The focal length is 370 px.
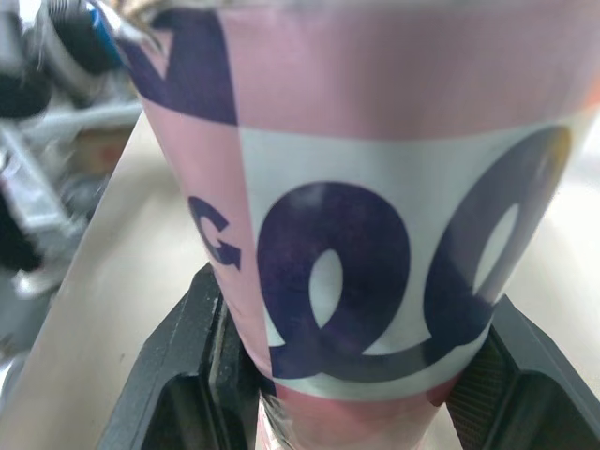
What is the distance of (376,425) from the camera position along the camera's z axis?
60 millimetres

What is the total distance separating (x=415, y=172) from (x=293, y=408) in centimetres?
4.7

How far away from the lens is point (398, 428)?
63 mm

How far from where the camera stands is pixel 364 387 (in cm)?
5.5

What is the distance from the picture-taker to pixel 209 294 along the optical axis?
0.068 metres

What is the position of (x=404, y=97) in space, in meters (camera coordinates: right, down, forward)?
(0.009, -0.012, 0.033)

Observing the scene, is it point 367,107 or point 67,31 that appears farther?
point 67,31

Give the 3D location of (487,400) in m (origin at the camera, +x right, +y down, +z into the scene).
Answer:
(0.031, 0.029, 0.061)

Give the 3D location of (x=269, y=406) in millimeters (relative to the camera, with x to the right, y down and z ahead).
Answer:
(-6, 35, 70)

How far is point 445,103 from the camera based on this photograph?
34 millimetres

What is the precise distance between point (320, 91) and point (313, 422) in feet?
0.180

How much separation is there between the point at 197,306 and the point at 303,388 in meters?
0.024

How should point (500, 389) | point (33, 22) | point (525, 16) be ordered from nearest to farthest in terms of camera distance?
point (525, 16), point (500, 389), point (33, 22)

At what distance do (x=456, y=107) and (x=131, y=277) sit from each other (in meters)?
0.246

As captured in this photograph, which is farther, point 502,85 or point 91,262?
point 91,262

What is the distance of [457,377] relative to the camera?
2.48 inches

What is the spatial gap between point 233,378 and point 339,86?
4.6 cm

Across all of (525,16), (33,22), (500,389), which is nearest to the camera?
(525,16)

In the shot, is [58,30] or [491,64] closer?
[491,64]

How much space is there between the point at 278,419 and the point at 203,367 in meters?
0.024

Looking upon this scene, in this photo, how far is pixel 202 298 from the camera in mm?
67

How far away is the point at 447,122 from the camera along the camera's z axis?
35mm

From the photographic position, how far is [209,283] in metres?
0.070
